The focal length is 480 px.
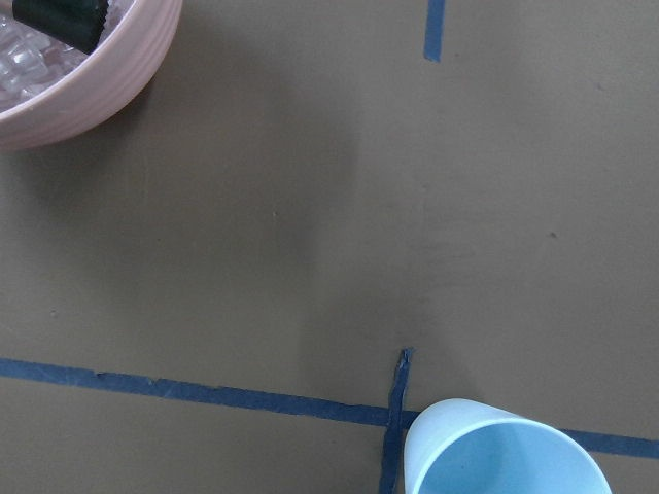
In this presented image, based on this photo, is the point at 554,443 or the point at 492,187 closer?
the point at 554,443

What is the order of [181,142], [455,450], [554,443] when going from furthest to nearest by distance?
[181,142], [455,450], [554,443]

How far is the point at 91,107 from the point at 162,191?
0.240ft

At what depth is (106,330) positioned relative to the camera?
263mm

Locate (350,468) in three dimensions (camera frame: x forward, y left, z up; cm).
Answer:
(25.5, -1.1, -11.7)

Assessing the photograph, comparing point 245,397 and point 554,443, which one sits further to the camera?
point 245,397

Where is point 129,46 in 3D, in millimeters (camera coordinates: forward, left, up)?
(192, 81, 82)

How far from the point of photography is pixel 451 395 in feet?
0.84

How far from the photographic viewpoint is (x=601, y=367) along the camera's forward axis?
10.21 inches

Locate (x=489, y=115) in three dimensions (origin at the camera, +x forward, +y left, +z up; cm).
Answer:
(27.3, -9.1, 7.7)

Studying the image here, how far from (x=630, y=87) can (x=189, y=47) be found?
0.26 m

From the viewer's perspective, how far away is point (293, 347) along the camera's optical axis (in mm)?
261

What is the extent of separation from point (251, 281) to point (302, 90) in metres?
0.11

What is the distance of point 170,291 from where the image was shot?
26.5cm

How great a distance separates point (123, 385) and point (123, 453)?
0.04 meters

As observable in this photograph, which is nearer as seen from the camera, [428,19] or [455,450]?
[455,450]

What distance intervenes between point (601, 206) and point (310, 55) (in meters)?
0.19

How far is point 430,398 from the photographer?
257 millimetres

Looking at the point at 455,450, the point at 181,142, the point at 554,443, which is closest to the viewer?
the point at 554,443

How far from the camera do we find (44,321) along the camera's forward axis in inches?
10.37

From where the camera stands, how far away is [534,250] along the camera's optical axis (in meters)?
0.27

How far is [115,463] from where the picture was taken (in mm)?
256

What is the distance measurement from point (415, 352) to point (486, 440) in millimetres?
58
